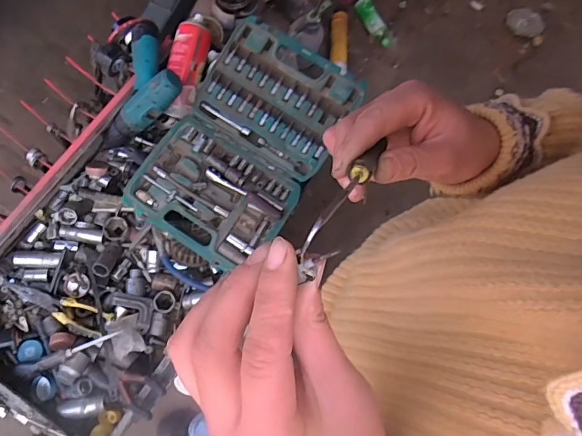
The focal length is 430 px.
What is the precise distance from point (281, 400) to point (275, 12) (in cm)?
165.5

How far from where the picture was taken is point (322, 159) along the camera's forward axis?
0.74m

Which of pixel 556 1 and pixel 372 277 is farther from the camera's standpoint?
pixel 556 1

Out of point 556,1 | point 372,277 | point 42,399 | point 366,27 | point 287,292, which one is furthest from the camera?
point 556,1

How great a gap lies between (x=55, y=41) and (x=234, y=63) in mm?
1130

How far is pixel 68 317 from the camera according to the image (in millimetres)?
659

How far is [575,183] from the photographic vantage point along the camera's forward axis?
27.8 centimetres

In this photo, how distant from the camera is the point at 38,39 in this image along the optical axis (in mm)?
1420

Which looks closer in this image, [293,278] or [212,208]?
[293,278]

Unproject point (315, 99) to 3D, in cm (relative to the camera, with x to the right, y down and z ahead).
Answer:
(3.7, -20.0, 73.6)

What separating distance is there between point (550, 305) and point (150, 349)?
62.6 centimetres

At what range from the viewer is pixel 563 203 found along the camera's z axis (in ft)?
0.88

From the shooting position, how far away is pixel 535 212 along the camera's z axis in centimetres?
27.2

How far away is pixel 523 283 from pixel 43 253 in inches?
27.69

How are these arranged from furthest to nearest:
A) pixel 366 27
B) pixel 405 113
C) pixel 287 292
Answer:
pixel 366 27
pixel 405 113
pixel 287 292

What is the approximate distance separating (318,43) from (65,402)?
127.3 centimetres

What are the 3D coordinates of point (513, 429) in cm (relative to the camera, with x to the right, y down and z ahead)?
(10.0, 9.7, 21.6)

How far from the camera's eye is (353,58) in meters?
1.72

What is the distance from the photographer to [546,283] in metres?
0.22

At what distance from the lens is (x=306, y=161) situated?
0.74 m

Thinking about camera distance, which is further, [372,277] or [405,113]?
[372,277]

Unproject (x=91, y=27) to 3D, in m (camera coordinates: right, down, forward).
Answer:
(-0.761, -0.728, 1.552)

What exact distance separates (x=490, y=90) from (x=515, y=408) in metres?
1.85
